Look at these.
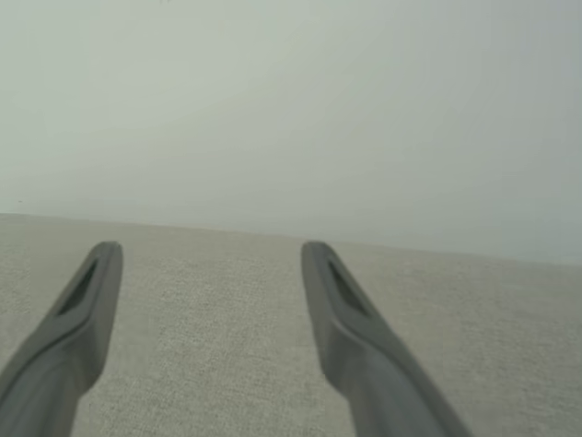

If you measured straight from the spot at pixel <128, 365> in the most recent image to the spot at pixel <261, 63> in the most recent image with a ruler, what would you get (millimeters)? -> 429
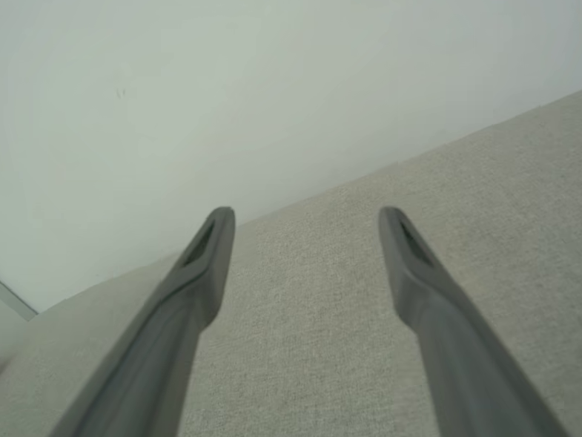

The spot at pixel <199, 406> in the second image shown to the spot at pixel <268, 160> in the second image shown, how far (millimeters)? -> 457
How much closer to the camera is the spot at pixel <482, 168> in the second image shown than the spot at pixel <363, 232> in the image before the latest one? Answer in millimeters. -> 292
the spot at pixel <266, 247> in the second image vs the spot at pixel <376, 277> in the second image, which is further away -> spot at pixel <266, 247> in the second image
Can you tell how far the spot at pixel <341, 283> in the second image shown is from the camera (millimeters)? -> 310
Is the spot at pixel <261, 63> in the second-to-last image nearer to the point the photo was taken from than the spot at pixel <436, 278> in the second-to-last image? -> No
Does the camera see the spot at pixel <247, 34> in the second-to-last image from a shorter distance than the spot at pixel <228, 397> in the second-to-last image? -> No
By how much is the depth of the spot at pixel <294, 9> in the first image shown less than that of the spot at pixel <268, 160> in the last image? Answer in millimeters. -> 111
